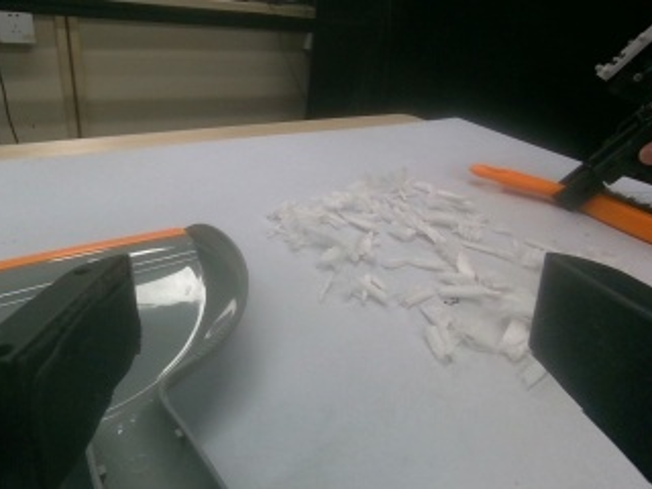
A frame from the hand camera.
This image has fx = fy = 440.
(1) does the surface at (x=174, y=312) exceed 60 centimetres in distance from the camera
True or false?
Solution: False.
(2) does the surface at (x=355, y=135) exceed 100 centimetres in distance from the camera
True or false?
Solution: False.
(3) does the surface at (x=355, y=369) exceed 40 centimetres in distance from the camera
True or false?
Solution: False.
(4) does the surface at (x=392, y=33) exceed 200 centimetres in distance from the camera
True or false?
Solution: False.
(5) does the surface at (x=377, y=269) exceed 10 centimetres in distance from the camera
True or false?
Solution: True.
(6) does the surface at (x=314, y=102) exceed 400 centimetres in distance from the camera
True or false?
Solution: False.
